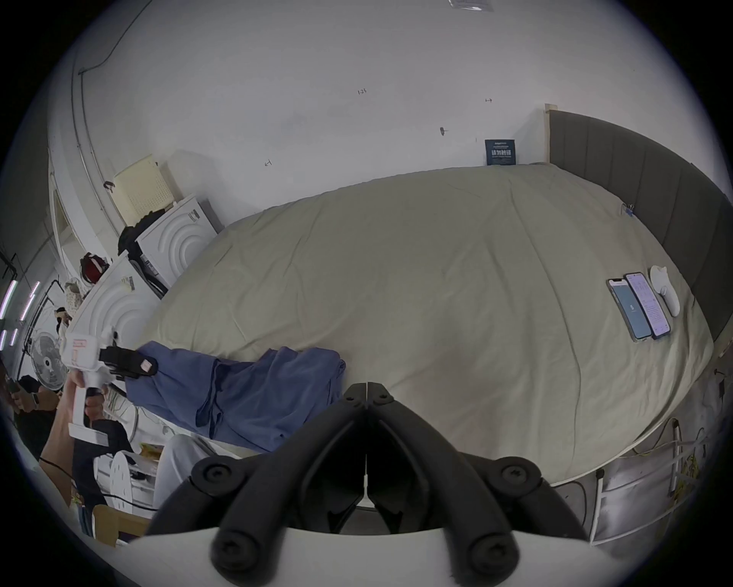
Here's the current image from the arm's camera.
### If I'm looking through this camera, how far away is the surface at (531, 369)?
22.7 centimetres

### Under 40 centimetres from the camera, the surface at (318, 205)? Yes or no?
no

### What's the camera depth reading for the surface at (517, 209)?
47.7 centimetres

### distance camera the surface at (544, 344)
24.2 centimetres

### Please tell me the depth of the surface at (293, 113) as seen from the camera.
83.0 centimetres

### Find the real distance, not the image one, between the surface at (293, 113) and the surface at (223, 339).
112.0 centimetres

